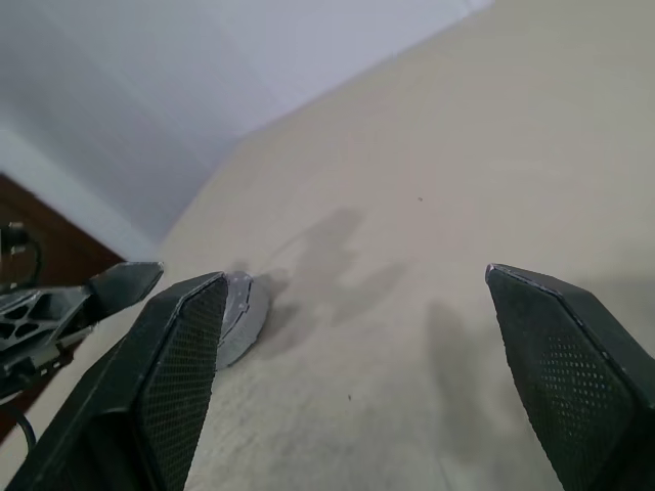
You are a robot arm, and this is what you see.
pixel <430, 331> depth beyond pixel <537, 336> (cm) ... 16.2
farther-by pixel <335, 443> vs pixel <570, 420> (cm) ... 16.7
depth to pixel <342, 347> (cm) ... 28.5
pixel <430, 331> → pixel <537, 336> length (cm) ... 16.7
